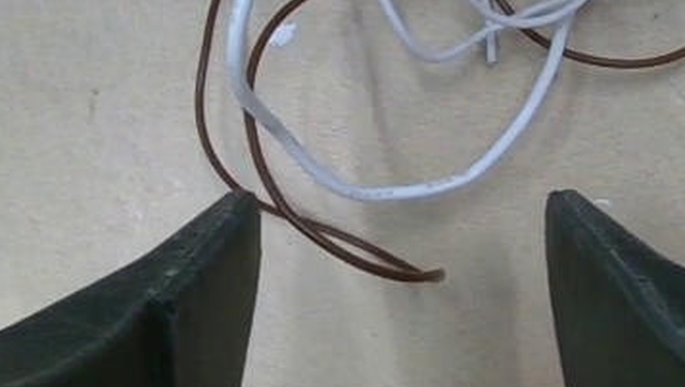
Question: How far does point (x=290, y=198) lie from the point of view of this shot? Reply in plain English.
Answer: The distance from the camera to point (x=290, y=198) is 19.5 cm.

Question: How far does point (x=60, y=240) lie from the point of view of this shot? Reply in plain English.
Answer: The distance from the camera to point (x=60, y=240) is 20.5 cm.

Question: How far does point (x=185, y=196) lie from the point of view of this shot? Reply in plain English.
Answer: The distance from the camera to point (x=185, y=196) is 19.9 cm.

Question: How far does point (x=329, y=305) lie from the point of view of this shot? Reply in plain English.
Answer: The distance from the camera to point (x=329, y=305) is 19.7 cm.

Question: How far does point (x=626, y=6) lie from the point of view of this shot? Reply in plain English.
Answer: The distance from the camera to point (x=626, y=6) is 17.5 cm.

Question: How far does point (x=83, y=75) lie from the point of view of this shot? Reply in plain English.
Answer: The distance from the camera to point (x=83, y=75) is 19.8 cm.

